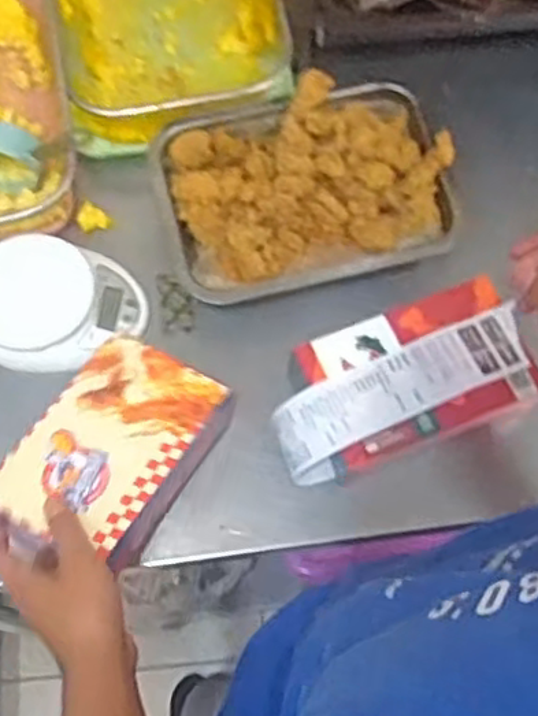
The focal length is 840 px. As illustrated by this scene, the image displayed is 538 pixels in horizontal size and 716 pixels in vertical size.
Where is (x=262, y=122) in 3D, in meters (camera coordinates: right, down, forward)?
(-0.007, -0.212, 0.781)

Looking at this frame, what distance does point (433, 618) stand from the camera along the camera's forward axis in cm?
30.6

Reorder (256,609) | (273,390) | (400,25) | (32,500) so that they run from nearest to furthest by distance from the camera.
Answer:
(32,500), (273,390), (400,25), (256,609)

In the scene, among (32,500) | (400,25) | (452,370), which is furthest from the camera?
(400,25)

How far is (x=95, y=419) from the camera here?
639mm

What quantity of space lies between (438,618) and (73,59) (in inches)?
27.28

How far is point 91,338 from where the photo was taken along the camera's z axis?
72.4 cm

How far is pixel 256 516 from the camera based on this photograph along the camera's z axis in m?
0.687

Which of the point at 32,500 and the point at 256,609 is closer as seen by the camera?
the point at 32,500

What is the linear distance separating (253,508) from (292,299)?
19.1 cm

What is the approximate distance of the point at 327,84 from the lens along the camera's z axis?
29.88 inches

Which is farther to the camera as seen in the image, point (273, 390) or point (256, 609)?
point (256, 609)

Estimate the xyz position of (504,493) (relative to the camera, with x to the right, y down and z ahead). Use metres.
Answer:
(0.195, 0.114, 0.697)

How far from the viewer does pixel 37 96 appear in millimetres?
821

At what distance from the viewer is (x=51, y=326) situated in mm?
717

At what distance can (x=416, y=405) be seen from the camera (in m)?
0.650

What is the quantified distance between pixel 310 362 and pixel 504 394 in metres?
0.154

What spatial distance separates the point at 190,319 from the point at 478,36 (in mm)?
399

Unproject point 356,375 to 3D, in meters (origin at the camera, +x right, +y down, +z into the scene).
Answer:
(0.069, 0.016, 0.666)

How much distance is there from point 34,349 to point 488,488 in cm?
39.8

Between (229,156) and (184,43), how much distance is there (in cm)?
15.9

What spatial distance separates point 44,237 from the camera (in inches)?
28.54
